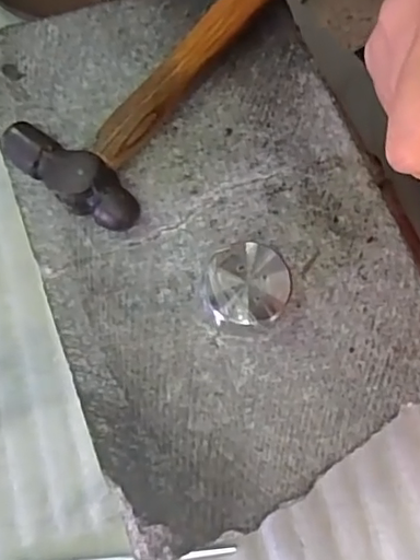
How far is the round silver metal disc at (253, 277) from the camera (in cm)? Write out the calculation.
Opposite edges: (205, 281), (292, 281)
Actual size ≈ 3.5 cm
Apparent size = 292 - 205 = 87 px
Focal length ≈ 620 px
Distance from the camera = focal length · actual size / apparent size = 620 · 3.5 / 87 = 24.9 cm
